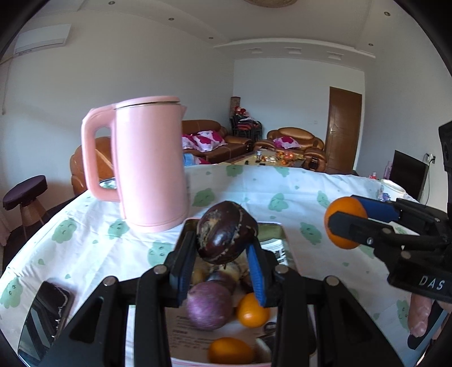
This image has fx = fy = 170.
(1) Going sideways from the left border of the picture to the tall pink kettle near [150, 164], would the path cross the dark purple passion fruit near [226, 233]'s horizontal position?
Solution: no
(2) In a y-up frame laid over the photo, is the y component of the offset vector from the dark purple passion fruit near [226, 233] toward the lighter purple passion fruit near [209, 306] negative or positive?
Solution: negative
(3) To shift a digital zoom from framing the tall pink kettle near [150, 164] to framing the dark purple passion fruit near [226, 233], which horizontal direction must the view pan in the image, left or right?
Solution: right
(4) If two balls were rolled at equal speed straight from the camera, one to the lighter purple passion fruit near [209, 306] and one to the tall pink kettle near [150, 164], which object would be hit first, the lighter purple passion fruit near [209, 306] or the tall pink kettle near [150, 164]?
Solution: the lighter purple passion fruit
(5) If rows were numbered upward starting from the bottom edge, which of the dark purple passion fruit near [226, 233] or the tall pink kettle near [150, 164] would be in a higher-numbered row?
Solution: the tall pink kettle
